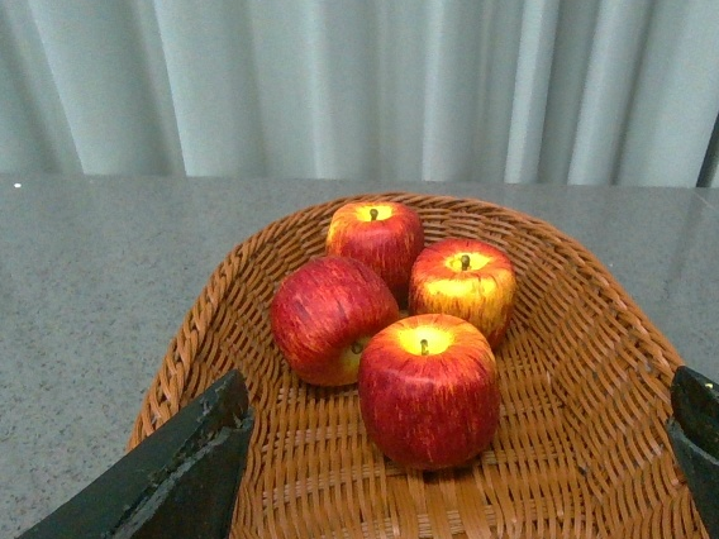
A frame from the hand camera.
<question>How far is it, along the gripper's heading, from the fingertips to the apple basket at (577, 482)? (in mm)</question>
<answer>80</answer>
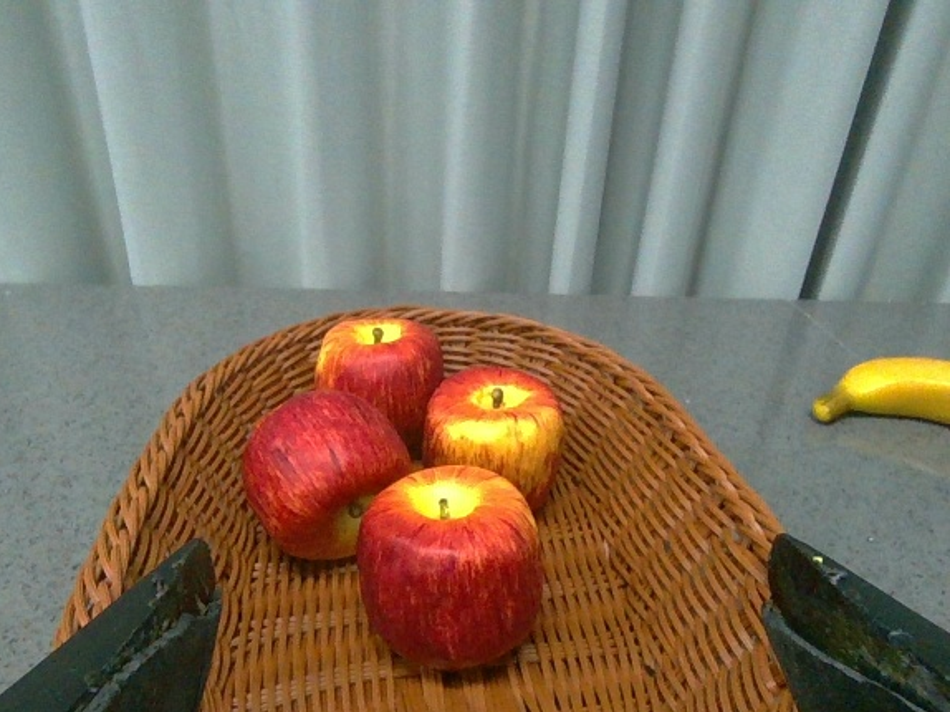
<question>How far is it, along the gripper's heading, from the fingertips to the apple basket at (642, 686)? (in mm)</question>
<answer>80</answer>
